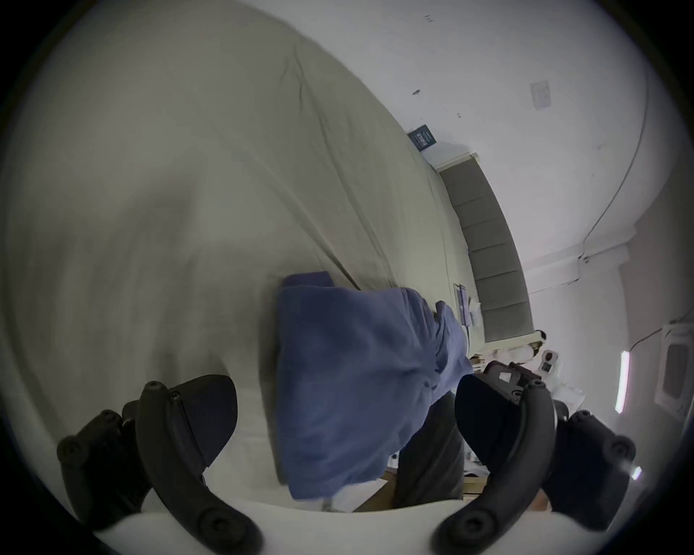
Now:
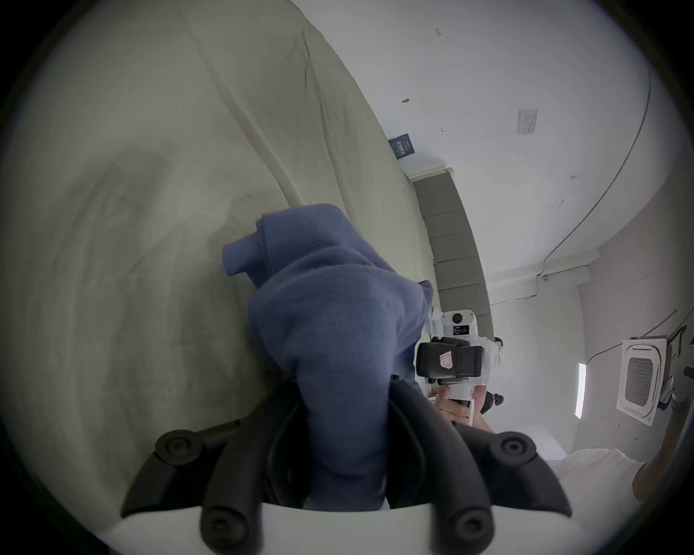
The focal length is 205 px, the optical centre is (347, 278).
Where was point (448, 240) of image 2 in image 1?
[481, 227]
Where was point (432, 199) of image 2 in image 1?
[461, 186]
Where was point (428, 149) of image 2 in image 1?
[450, 137]
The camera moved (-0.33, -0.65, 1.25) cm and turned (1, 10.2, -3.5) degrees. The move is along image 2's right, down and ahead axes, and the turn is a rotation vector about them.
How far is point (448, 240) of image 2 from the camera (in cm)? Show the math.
Same point in image 1: (481, 227)
Lens distortion: too large to triangulate
Depth by eye: about 112.2 cm
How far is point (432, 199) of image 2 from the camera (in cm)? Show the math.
Same point in image 1: (461, 186)
Lens distortion: too large to triangulate
Depth by eye: about 123.3 cm
